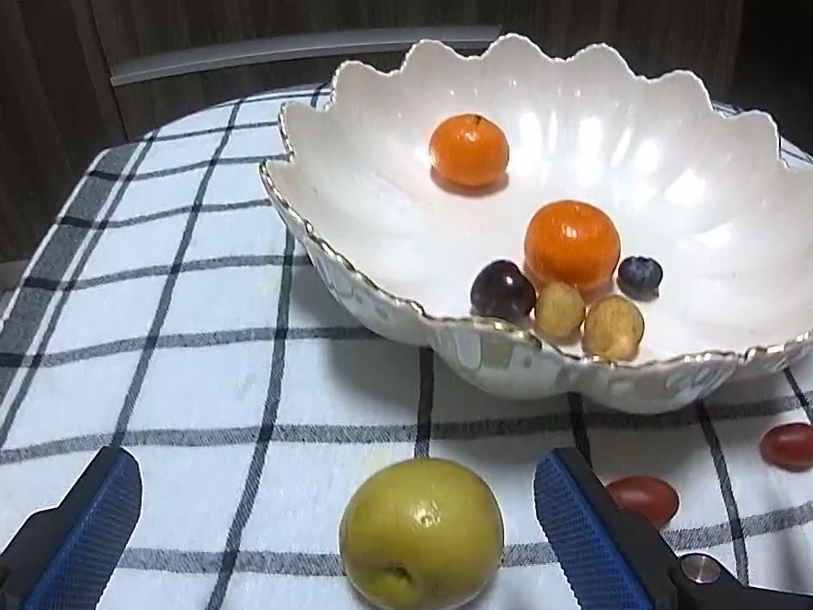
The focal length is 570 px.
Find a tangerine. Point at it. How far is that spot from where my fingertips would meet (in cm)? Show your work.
Where the fingertips would meet: pixel (335, 449), depth ≈ 13.1 cm
Tangerine: pixel (469, 146), depth ≈ 29.4 cm
Ahead = object depth - fingertip depth = 29.4 - 13.1 = 16.3 cm
Right of the fingertips ≈ 7.3 cm
Down from the fingertips ≈ -12.0 cm
Distance = √(ahead² + right² + down²) = √(16.3² + 7.3² + (-12.0)²) = 21.5 cm
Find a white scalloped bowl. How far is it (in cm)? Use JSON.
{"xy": [699, 191], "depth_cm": 27.7}
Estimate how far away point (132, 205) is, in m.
0.337
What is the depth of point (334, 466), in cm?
20.0
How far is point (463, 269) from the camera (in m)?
0.265
